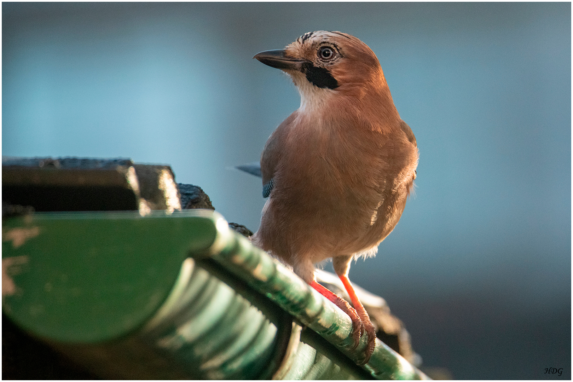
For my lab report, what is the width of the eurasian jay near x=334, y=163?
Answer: 8.2 cm
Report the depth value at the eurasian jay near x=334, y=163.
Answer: 38.4 cm
